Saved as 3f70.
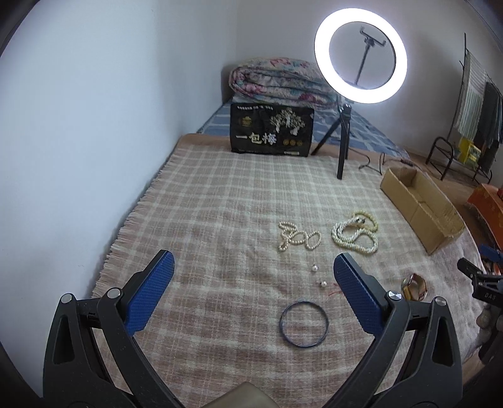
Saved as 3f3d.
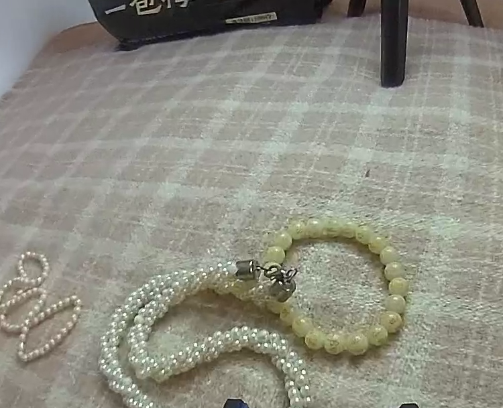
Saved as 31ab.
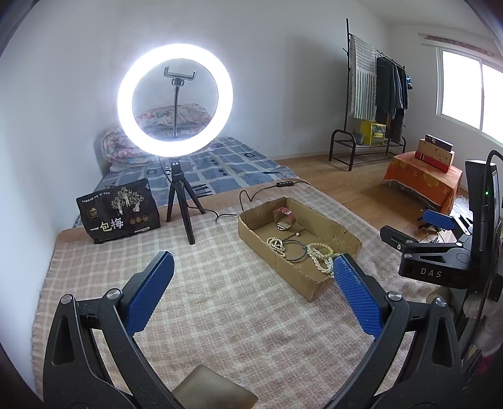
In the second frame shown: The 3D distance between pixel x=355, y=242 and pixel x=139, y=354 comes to 100 mm.
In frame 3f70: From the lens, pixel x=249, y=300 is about 237 mm away.
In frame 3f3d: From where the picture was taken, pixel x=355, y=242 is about 167 mm away.
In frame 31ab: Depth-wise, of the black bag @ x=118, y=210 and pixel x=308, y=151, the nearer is the black bag @ x=118, y=210.
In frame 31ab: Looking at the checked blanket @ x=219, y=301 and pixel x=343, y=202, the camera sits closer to the checked blanket @ x=219, y=301.
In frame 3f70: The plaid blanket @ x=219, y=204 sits 374 mm from the camera.
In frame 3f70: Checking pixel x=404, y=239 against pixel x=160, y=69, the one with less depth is pixel x=404, y=239.
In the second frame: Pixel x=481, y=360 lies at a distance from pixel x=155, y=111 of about 259 mm.
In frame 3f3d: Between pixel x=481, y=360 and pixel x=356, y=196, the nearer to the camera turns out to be pixel x=481, y=360.
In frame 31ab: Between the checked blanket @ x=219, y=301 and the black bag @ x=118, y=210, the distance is 362 mm.
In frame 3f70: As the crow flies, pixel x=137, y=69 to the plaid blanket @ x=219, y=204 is 347 mm.
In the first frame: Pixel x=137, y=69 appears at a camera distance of 289 mm.
